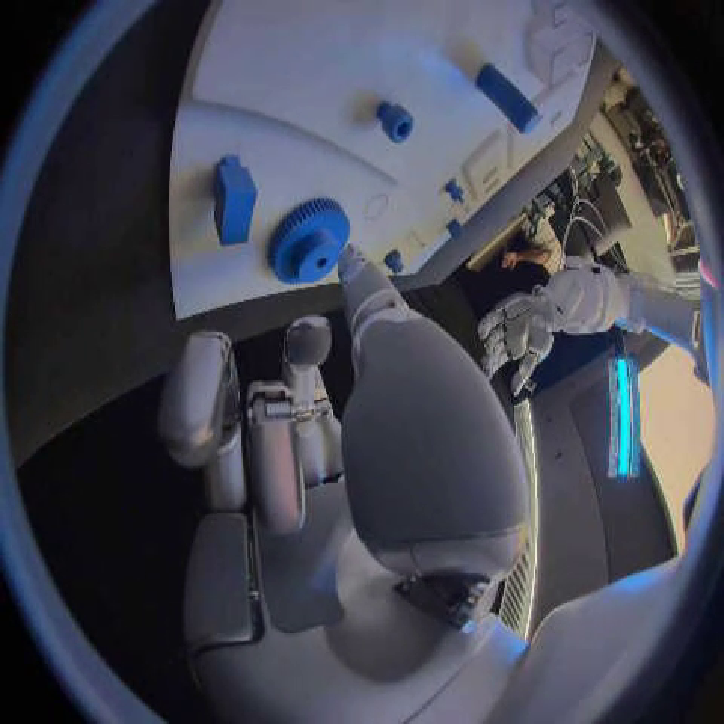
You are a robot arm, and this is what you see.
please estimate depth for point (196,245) Its depth is about 81 millimeters.
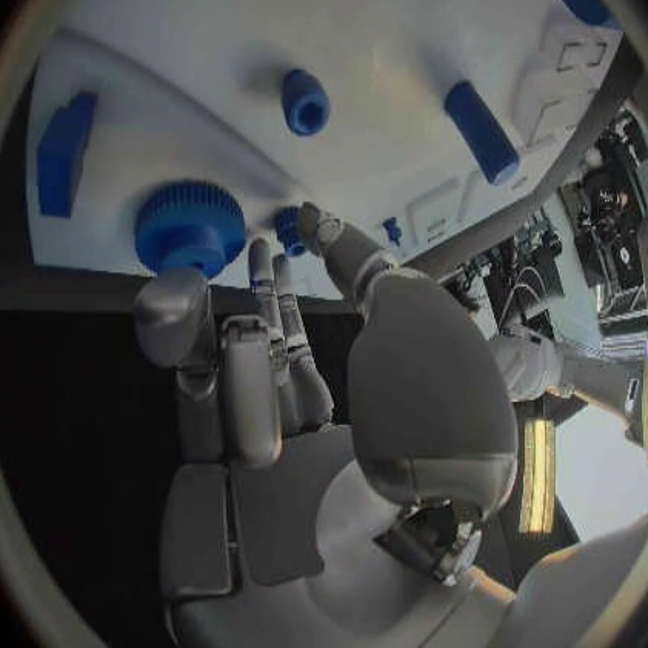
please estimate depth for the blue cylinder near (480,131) Its depth is about 53 millimeters.
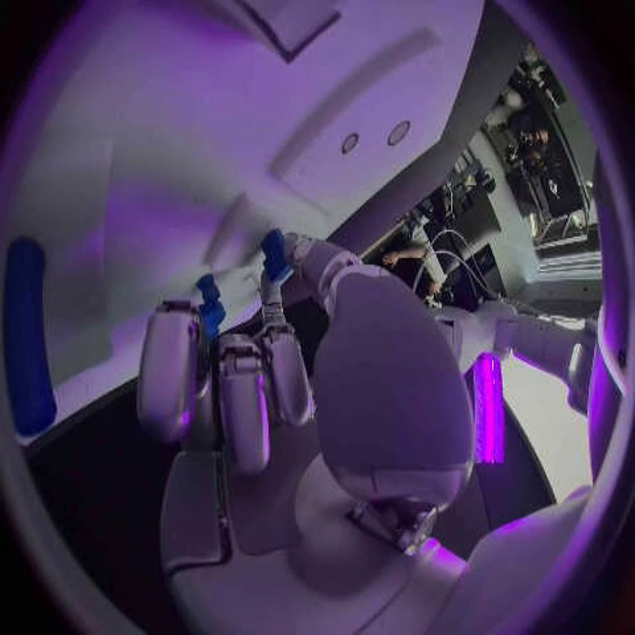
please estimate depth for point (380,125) Its depth is about 80 millimeters.
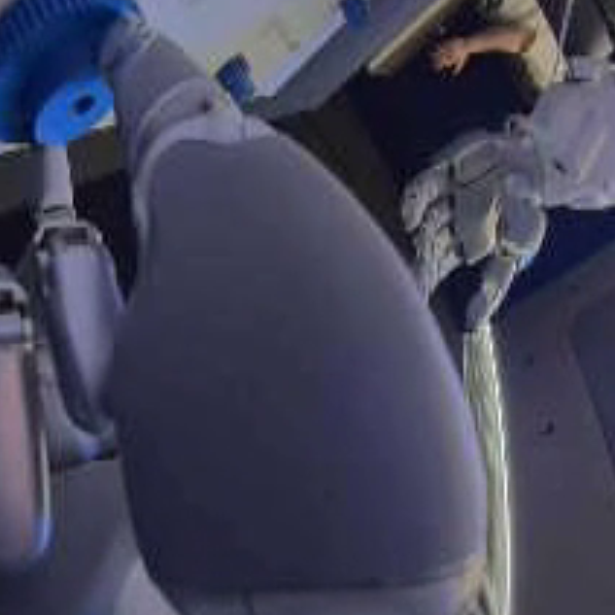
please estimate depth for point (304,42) Its depth is about 303 millimeters.
